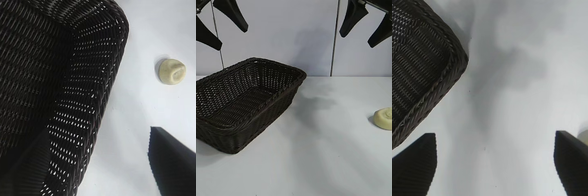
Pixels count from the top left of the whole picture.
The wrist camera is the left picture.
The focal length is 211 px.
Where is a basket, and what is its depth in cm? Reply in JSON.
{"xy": [29, 81], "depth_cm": 30.5}
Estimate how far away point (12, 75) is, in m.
0.293
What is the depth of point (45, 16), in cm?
31.7
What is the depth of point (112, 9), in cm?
26.0
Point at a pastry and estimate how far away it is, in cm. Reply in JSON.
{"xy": [172, 71], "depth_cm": 42.0}
